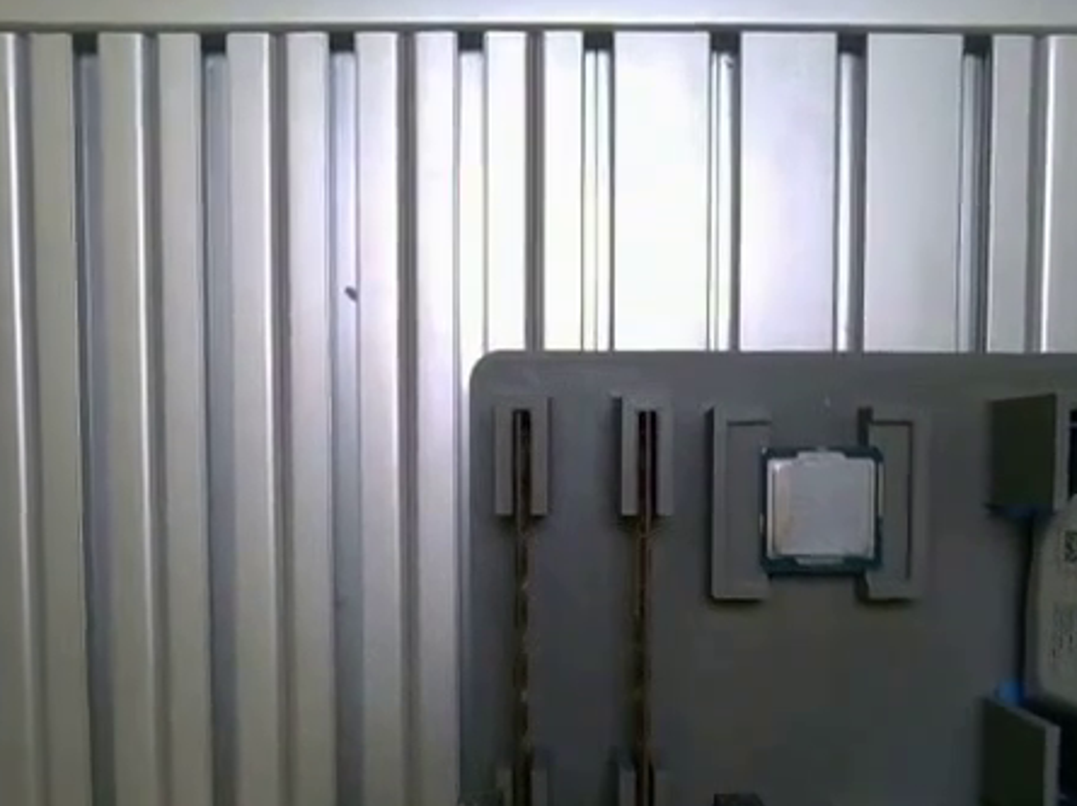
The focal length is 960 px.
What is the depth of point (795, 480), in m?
0.281
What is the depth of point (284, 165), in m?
0.295
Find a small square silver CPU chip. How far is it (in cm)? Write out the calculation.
Location: (821, 490)
Edges: (821, 448), (821, 572)
Apparent span = 572 − 448 = 124 px
Real span ≈ 3.7 cm
Depth = focal length × real span / apparent span = 960 × 3.7 / 124 = 28.6 cm
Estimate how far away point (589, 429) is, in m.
0.290
